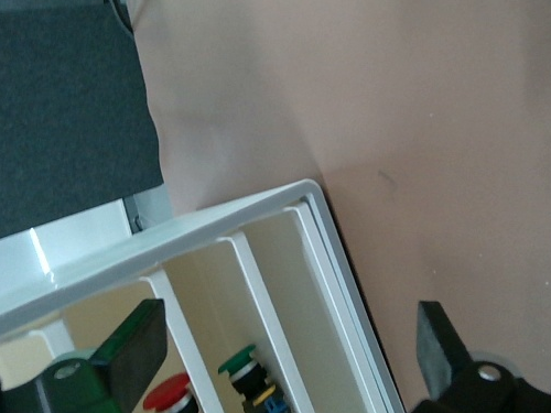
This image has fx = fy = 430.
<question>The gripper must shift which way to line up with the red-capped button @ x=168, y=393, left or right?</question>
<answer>left</answer>
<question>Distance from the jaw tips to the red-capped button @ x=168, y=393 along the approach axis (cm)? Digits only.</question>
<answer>14.4</answer>
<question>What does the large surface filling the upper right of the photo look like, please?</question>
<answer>A plain, pinkish-tan surface</answer>
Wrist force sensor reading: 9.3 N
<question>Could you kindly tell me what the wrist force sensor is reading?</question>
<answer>9.3 N</answer>
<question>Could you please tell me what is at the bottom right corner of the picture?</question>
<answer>A dark gripper finger</answer>
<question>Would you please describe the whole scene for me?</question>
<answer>A white bin with several divided compartments sits next to a plain pinkish-tan surface, and items with red and green caps are inside it. A dark grey, fabric-like panel is at the upper left. Dark gripper fingers show at the bottom left and bottom right.</answer>
